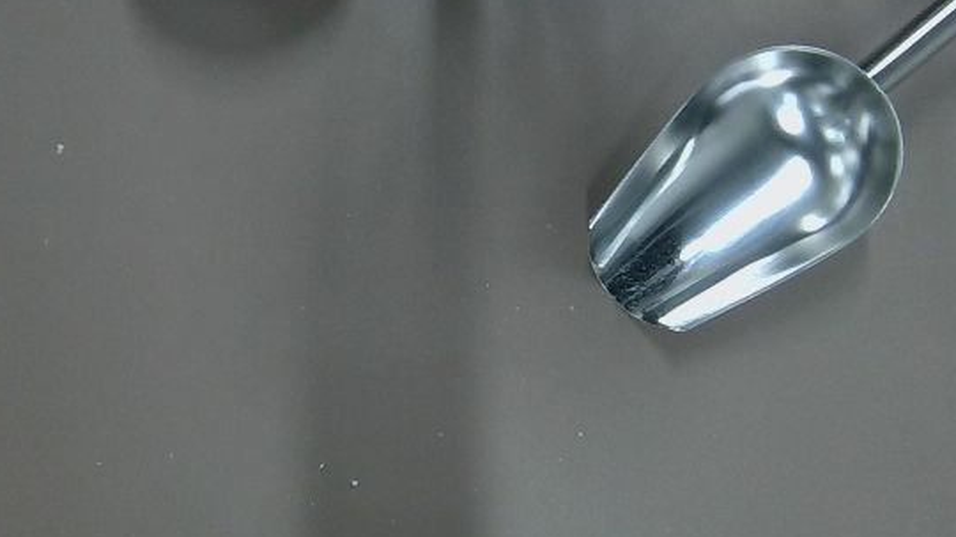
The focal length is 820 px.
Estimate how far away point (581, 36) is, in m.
0.43
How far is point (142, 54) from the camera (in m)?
0.46
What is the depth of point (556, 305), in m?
0.42
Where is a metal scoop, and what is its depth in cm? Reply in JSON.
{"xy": [772, 171], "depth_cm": 38.8}
